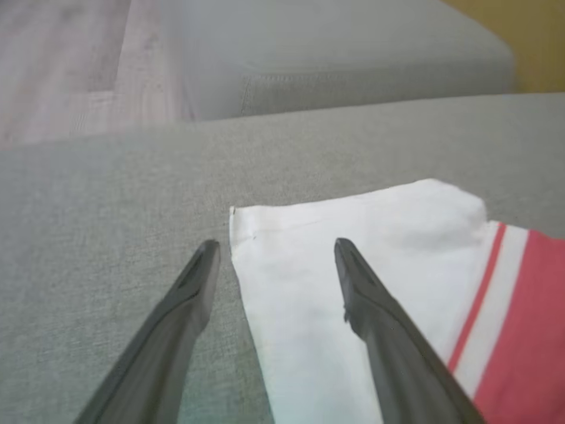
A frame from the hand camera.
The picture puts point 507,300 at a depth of 128 mm.
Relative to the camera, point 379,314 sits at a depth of 73 mm.
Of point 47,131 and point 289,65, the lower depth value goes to point 289,65.
